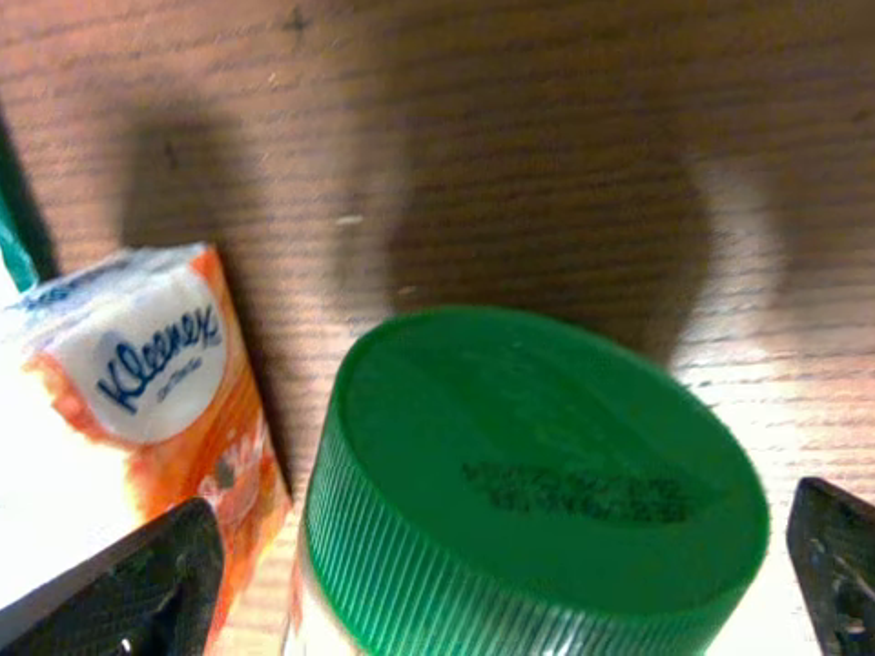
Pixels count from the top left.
Moving a pointer leftward across the image, is the jar lid located at <533, 483> reached after the tissue pack located at <168, 394>?

no

If the jar lid located at <533, 483> stays put and the tissue pack located at <168, 394> is nudged sideways toward it, is the tissue pack located at <168, 394> nudged left or right?

right

